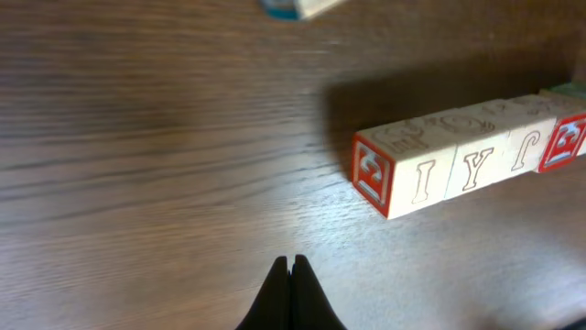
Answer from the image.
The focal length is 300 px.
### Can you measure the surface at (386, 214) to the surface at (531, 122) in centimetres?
8.0 centimetres

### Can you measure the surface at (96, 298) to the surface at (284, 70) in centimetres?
12.2 centimetres

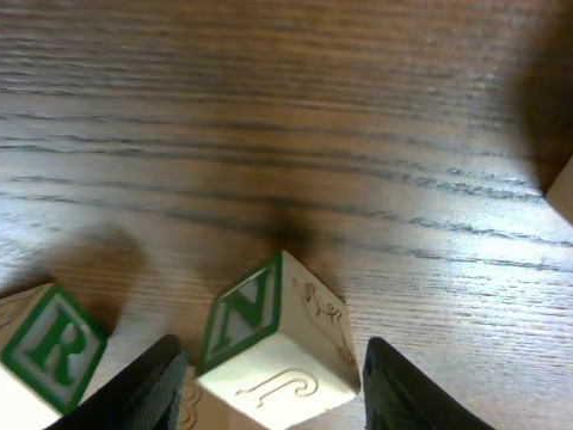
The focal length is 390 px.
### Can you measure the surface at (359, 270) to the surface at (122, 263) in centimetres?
6.9 centimetres

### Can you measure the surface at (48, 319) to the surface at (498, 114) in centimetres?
12.9 centimetres

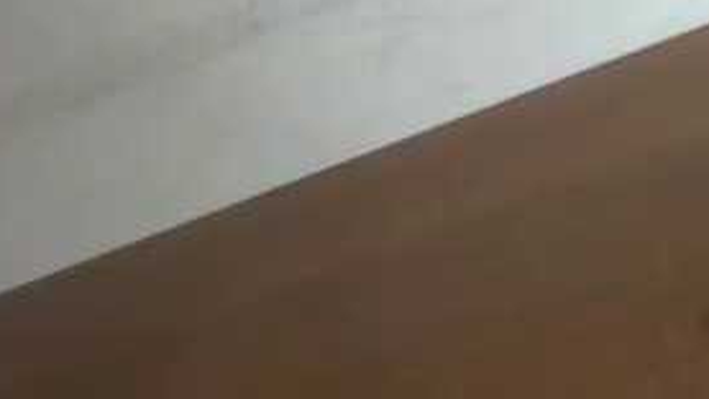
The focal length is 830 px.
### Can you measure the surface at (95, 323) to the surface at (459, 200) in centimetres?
27.1 centimetres

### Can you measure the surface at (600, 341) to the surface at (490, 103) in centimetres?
30.1 centimetres

